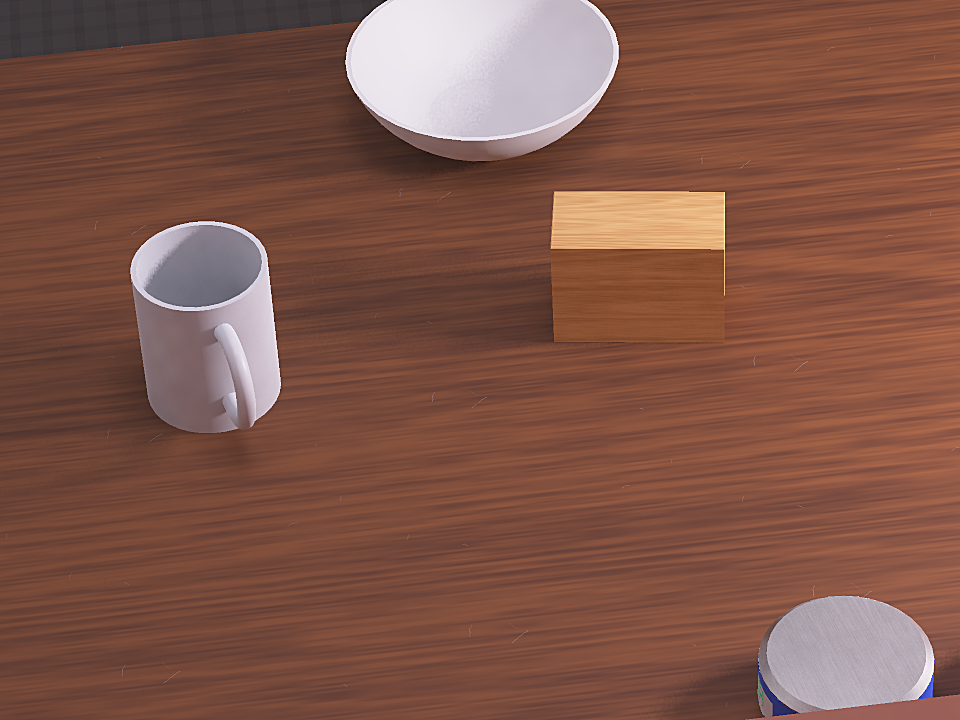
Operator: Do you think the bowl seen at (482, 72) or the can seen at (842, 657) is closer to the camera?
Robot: the can
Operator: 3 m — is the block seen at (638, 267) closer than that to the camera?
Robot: yep
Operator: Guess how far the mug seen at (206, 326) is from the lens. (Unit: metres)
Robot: 1.91 m
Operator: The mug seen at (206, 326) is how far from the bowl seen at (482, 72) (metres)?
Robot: 0.34 m
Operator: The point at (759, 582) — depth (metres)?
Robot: 1.86 m
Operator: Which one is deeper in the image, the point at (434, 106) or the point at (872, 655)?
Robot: the point at (434, 106)
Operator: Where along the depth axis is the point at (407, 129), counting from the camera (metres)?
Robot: 2.07 m
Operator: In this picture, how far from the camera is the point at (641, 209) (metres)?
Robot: 1.98 m
